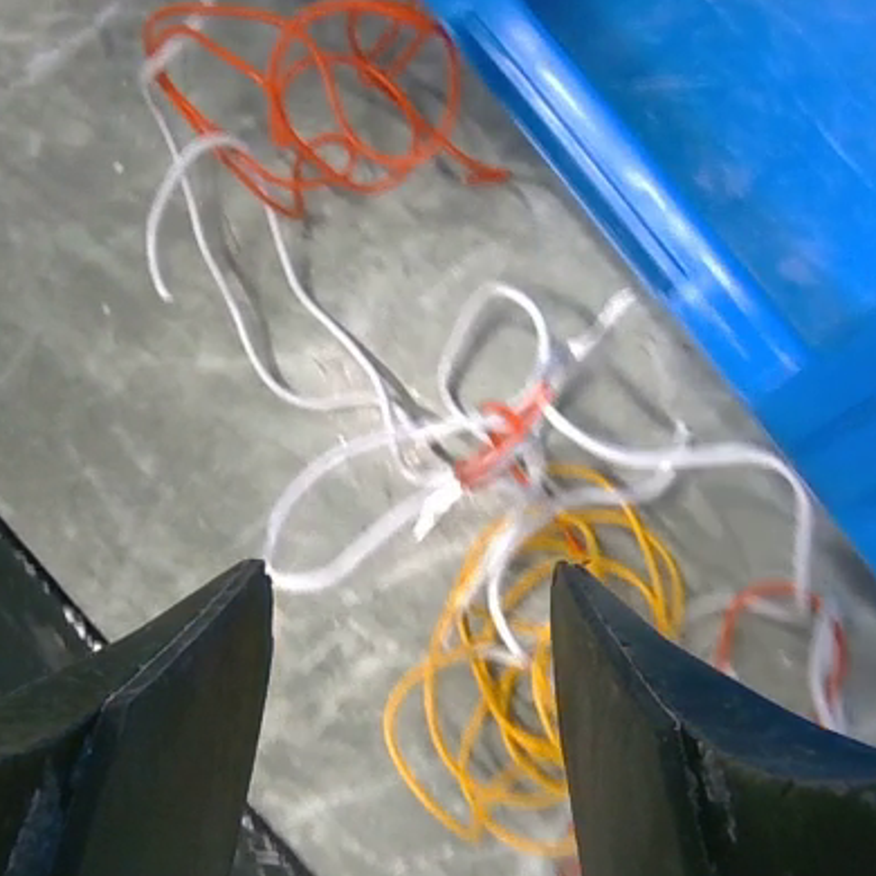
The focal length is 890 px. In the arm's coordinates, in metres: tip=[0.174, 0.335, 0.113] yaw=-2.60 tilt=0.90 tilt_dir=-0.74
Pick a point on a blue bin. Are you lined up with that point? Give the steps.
Blue bin: pixel (861, 153)
Spot straight below the gripper: (546, 535)
Error right in the image ~ 0.078 m
Error up in the image ~ 0.094 m
Image right, in the arm's axes = (cos(yaw), sin(yaw)) = (cos(-2.60), sin(-2.60)) = (-0.857, -0.516)
Image up, in the arm's axes = (-sin(yaw), cos(yaw)) = (0.516, -0.857)
Move = error right * image right + error up * image up = 0.078 * (-0.857, -0.516) + 0.094 * (0.516, -0.857) = (-0.018, -0.121) m
New position = tip + move = (0.174, 0.335) + (-0.018, -0.121) = (0.156, 0.214) m
Distance to move = sqrt((-0.018)**2 + (-0.121)**2) = 0.122 m
Lined up (within 0.02 m)? 0.122 >= 0.02, so no
